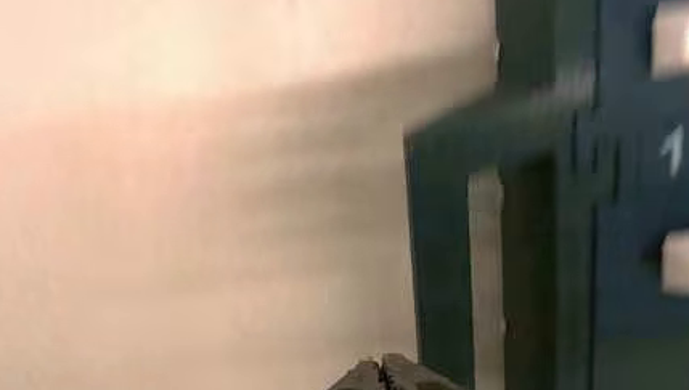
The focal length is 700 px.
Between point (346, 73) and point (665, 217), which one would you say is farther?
point (346, 73)

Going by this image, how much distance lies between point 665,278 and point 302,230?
139 mm

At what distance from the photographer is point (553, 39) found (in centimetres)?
18.8

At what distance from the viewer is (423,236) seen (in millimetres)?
204

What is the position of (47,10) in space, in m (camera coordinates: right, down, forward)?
(-0.111, -0.068, 0.264)

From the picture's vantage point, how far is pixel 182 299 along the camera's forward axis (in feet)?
0.953

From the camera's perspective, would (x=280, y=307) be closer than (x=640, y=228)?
No

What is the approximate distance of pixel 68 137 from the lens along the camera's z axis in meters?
0.275

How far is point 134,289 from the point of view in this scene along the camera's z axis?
29.0 centimetres

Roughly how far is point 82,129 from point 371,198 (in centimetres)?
11.6

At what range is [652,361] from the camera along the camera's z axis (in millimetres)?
204

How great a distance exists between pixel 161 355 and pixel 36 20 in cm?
14.3

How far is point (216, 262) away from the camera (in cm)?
28.6

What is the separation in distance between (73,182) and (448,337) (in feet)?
0.540

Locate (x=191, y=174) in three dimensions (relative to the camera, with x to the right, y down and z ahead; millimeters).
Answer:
(-61, -8, 278)

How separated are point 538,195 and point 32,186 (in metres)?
0.197

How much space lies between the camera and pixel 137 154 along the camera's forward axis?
27.6 cm

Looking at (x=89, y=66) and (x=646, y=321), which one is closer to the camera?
(x=646, y=321)

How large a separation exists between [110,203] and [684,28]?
212 millimetres

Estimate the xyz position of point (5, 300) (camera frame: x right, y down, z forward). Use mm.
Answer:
(-145, 46, 292)

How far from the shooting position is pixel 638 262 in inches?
7.75
